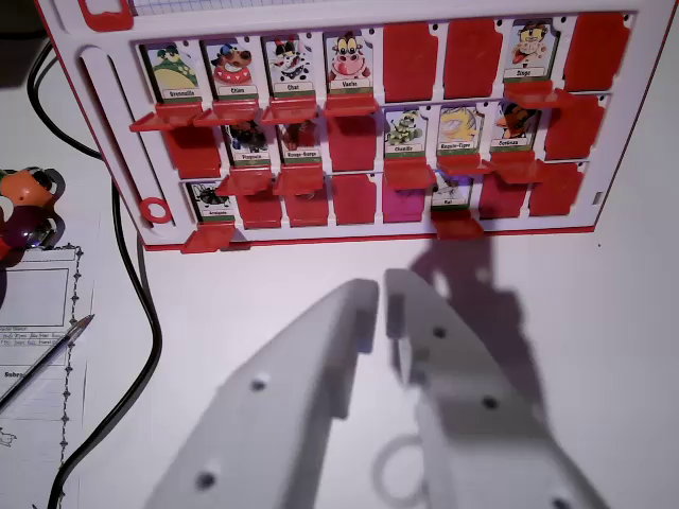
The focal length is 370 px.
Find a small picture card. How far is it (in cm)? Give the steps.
Pixel: (347, 52)
Opposite edges: (327, 63), (371, 61)
Size in the image = √((371 − 327)² + (63 − 61)²) = 44 px
Actual size ≈ 2.3 cm
Distance from the camera = focal length × actual size / size in the image = 370 × 2.3 / 44 = 19.3 cm
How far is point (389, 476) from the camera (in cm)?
22.7
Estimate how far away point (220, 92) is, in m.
0.204
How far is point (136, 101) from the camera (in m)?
0.199
